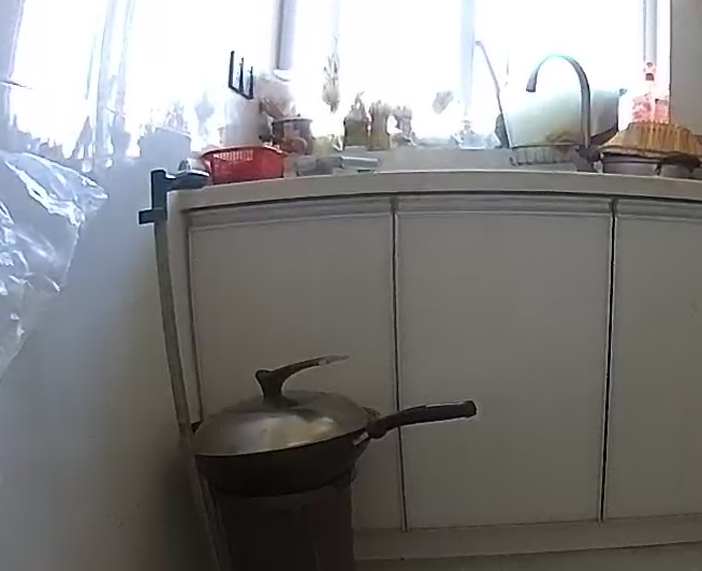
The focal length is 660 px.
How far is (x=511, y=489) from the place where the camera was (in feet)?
4.08

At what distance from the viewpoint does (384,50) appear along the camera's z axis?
186.0 centimetres

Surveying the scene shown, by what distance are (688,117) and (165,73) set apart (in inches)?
52.42

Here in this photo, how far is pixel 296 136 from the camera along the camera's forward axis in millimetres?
1801

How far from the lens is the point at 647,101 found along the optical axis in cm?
166.9

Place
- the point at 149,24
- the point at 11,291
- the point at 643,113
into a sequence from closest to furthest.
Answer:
the point at 11,291
the point at 149,24
the point at 643,113

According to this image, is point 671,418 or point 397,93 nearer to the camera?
point 671,418

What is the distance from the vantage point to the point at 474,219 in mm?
1204

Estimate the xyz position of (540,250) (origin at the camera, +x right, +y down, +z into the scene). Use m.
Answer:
(0.345, -0.069, 1.193)

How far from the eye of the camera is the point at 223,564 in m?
1.08

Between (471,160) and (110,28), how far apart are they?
106.6 centimetres

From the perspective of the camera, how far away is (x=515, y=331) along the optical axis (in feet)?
3.98

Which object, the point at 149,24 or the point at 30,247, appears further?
the point at 149,24

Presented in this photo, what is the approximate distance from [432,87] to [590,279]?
2.854 ft

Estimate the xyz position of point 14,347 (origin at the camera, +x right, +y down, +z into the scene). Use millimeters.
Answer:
(-193, 22, 340)

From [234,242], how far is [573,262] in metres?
0.64

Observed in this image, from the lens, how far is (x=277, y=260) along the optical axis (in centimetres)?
125.6
